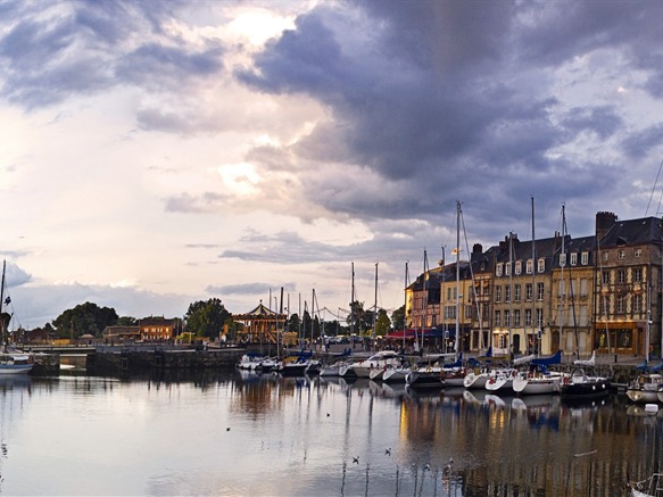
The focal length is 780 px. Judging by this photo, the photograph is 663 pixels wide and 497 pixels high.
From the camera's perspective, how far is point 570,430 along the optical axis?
1558 inches

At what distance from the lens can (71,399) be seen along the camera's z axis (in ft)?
183

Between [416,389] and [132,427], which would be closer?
[132,427]

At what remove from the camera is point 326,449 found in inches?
1334

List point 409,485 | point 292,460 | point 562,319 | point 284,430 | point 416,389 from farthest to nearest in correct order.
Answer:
point 562,319, point 416,389, point 284,430, point 292,460, point 409,485

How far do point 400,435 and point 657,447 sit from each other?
1142 centimetres

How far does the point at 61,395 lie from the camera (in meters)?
59.3

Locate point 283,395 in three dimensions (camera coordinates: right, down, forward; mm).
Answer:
(-3665, 11248, 60124)

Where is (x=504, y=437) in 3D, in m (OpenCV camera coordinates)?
(8.06, 8.80, 36.67)

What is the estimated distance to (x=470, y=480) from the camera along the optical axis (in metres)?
26.7

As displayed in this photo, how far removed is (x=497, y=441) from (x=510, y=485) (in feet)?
30.7

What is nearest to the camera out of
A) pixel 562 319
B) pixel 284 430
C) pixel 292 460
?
pixel 292 460

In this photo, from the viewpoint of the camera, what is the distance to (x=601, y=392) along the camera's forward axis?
58.3 m

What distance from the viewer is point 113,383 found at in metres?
72.4

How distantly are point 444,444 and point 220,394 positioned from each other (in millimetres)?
30147

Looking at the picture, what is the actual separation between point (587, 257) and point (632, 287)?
19.7 feet

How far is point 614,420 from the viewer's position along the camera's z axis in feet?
145

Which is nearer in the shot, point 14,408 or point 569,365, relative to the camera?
point 14,408

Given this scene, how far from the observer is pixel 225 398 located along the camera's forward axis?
57.3m

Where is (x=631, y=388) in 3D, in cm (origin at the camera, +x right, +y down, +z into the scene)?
(2031, 947, 5329)

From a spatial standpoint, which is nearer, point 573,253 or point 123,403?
point 123,403

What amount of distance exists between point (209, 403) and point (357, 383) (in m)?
21.7

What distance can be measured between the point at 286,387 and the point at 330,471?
1568 inches
